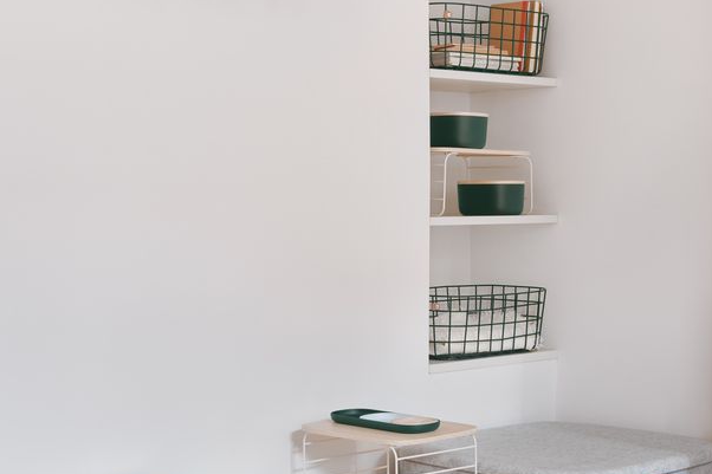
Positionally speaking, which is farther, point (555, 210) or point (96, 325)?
point (555, 210)

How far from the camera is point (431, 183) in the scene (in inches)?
156

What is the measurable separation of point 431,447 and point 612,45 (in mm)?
1212

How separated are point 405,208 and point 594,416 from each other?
84 cm

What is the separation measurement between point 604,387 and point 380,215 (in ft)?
2.77

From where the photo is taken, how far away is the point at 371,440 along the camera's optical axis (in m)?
2.98

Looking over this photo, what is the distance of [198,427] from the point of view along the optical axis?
304 centimetres

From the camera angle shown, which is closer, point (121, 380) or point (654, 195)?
point (121, 380)

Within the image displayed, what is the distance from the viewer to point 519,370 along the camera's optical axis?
12.2 ft

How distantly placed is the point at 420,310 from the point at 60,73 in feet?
3.68

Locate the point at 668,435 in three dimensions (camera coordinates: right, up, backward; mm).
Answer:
(820, -522, -3498)

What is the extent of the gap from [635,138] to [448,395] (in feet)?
2.82

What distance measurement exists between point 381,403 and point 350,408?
10 cm

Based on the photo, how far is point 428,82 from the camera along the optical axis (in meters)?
3.52

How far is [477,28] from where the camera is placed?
3.83 m

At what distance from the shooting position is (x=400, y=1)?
11.2 feet

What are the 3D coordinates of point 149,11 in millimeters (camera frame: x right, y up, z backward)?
(-440, 484, -2970)

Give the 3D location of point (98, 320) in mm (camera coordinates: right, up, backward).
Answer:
(-534, -176, -2887)

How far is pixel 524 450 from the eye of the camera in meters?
3.30

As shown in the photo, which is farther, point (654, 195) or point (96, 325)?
point (654, 195)

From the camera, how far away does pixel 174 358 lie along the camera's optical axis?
3004mm
